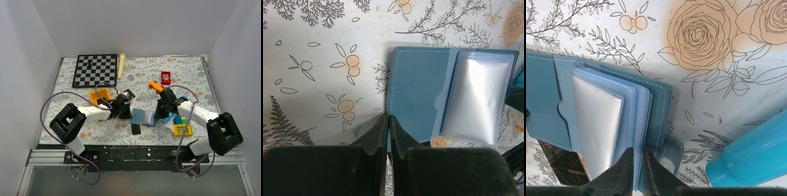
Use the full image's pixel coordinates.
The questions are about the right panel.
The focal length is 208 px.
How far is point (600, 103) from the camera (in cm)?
14.6
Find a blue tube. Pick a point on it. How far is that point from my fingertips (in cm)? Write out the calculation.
Where the fingertips would meet: at (637, 152), depth ≈ 14.9 cm
Blue tube: at (761, 149), depth ≈ 11.9 cm
Forward = object depth - fingertip depth = 11.9 - 14.9 = -3.0 cm
Right of the fingertips ≈ 7.2 cm
Down from the fingertips ≈ -0.6 cm
Straight-line distance = sqrt(forward^2 + right^2 + down^2) = sqrt((-3.0)^2 + 7.2^2 + (-0.6)^2) = 7.8 cm
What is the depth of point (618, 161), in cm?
11.4
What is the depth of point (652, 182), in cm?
8.8
